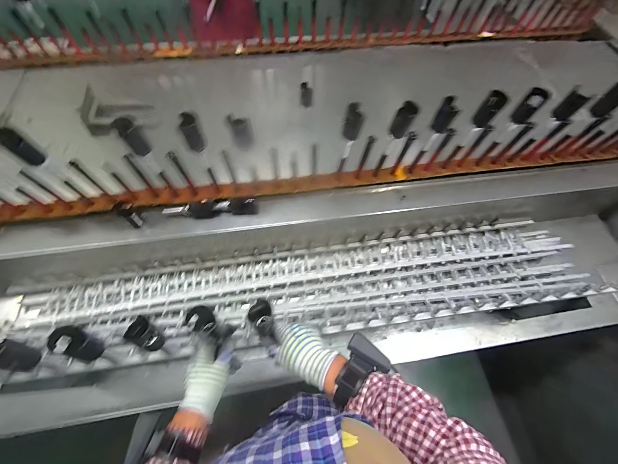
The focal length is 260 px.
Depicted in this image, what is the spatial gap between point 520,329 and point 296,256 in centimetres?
66.1

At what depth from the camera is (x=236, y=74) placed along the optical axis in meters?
1.024

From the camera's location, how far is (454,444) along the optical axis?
297 mm

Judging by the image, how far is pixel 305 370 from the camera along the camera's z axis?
41.2cm

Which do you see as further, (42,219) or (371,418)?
(42,219)

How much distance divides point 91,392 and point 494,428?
157.3cm

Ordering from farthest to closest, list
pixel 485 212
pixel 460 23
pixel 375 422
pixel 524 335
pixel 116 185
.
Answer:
pixel 460 23 → pixel 485 212 → pixel 524 335 → pixel 116 185 → pixel 375 422

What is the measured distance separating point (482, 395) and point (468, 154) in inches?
47.70

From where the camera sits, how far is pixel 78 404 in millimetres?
709

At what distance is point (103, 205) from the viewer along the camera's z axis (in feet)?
2.141

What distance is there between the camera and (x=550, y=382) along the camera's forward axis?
3.346 feet

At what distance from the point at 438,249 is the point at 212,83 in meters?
1.023

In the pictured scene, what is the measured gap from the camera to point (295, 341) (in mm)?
434

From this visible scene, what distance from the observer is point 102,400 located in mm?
736

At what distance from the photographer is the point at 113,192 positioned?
64.4cm

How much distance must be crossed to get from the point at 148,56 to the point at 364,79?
2.630ft

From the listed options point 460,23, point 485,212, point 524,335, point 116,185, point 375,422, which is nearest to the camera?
point 375,422

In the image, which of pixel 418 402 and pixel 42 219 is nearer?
pixel 418 402

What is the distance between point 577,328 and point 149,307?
46.28 inches

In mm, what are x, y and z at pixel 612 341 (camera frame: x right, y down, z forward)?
(956, 343, 833)

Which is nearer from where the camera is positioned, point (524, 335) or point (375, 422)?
point (375, 422)

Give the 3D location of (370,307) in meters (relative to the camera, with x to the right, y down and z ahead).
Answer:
(0.167, 0.202, 0.713)

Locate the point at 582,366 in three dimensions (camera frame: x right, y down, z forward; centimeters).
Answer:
(95.2, 46.6, 91.8)
